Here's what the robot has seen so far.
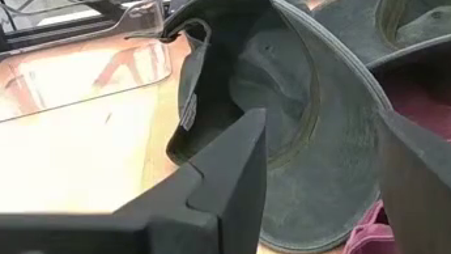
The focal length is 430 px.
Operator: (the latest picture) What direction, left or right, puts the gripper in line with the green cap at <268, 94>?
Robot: left
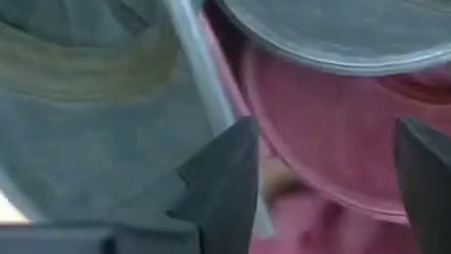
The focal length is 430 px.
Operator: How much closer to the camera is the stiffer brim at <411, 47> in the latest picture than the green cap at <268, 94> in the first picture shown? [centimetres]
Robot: 18.5
